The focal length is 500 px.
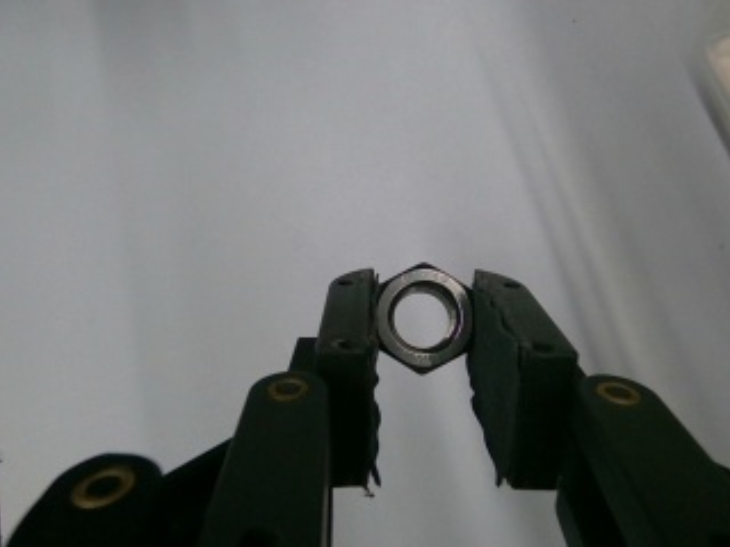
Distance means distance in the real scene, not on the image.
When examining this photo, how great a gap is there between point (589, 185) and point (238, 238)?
12.3cm

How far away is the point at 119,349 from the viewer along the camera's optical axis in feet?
0.598

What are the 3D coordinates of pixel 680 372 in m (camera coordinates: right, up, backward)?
(0.094, -0.029, -0.145)

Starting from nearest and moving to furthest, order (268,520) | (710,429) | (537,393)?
(268,520) < (537,393) < (710,429)

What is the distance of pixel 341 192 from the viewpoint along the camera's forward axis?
0.179 meters

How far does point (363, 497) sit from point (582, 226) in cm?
11.1

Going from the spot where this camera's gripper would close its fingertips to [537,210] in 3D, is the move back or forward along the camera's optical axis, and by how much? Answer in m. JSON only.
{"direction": "forward", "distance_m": 0.051}

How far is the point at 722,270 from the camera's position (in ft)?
0.487

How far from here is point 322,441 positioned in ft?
0.192

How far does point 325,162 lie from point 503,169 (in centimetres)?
6.4

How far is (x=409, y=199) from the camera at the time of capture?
17.3 cm

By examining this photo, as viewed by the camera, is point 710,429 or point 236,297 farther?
point 236,297

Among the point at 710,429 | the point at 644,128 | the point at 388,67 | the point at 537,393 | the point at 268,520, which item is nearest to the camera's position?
the point at 268,520

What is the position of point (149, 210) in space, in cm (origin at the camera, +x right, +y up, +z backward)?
(-8.4, 2.4, -19.3)

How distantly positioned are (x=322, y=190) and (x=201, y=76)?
0.075 metres

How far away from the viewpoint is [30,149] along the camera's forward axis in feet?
0.694

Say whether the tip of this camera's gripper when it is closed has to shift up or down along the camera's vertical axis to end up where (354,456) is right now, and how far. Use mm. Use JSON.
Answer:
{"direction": "down", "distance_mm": 21}

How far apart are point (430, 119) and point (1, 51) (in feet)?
0.662

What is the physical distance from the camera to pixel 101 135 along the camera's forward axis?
20.6cm

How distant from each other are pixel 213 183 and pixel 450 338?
0.132 metres

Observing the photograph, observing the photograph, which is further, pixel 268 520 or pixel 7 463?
pixel 7 463

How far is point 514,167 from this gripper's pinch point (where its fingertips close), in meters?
0.081

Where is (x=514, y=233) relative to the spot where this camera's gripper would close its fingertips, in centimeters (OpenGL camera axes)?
(3.9, 2.0, -5.1)

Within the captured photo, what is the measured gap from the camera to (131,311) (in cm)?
18.5

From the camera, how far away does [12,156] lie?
21.3cm

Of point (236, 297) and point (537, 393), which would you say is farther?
point (236, 297)

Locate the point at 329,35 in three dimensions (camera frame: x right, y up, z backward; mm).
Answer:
(-14, 94, -195)
